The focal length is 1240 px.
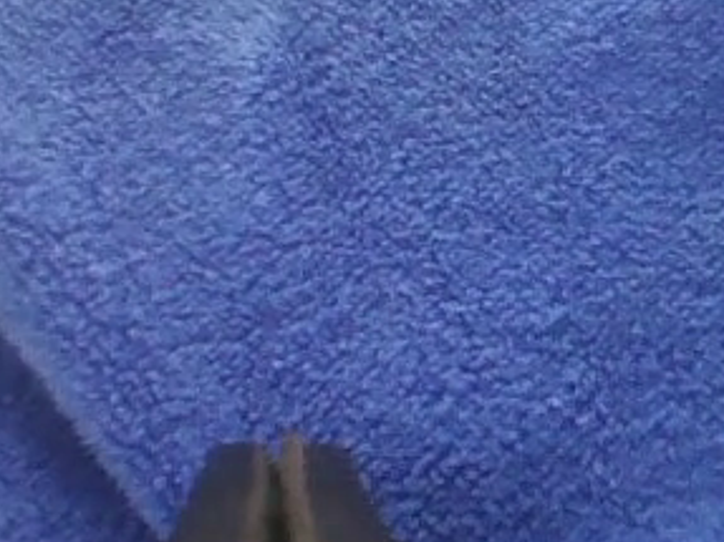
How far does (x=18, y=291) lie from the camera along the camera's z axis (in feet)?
0.428

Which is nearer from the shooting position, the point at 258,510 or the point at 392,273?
the point at 258,510

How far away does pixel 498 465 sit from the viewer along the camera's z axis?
131mm

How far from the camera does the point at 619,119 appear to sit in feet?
0.486

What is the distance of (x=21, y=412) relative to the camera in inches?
5.16

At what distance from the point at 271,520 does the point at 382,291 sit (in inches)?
1.69

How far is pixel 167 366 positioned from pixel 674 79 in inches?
2.71

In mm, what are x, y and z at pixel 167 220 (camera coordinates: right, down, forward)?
(-22, -6, 137)

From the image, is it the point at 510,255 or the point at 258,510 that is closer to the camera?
the point at 258,510

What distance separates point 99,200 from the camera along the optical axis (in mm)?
136

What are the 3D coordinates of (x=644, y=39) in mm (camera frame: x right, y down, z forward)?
(34, -28, 151)

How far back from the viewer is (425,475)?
0.424ft

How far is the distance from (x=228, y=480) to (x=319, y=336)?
0.101 ft

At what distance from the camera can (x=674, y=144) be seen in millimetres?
148

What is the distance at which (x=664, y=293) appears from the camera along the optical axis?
0.141 meters

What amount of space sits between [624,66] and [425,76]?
0.077 feet

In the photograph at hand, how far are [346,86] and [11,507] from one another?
61mm

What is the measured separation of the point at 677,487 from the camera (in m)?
0.135

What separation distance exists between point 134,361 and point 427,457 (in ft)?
0.105

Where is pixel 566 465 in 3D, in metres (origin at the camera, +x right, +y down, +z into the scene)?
(0.021, 0.020, 0.132)
